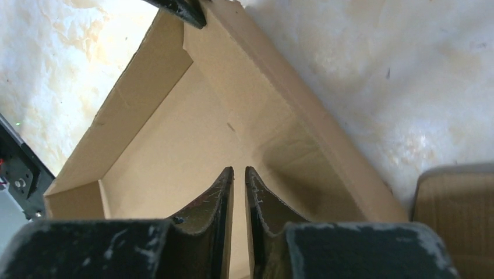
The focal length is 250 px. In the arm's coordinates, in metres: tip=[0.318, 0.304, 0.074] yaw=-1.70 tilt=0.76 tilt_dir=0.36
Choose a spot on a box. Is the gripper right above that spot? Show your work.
Box: pixel (211, 107)
Going straight down, the gripper lands at: (263, 158)
Gap right in the image ≈ -0.050 m
Gap up in the image ≈ 0.034 m
Image right, in the arm's axes = (cos(yaw), sin(yaw)) = (cos(-1.70), sin(-1.70)) = (-0.129, -0.992)
Image up, in the arm's axes = (-sin(yaw), cos(yaw)) = (0.992, -0.129)
Move = gap right × image right + gap up × image up = -0.050 × (-0.129, -0.992) + 0.034 × (0.992, -0.129) = (0.040, 0.045) m
New position = tip + move = (0.318, 0.304) + (0.040, 0.045) = (0.358, 0.349) m
Length of the move = √(0.040² + 0.045²) = 0.060 m
Lined up (within 0.02 m)? 0.060 ≥ 0.02, so no
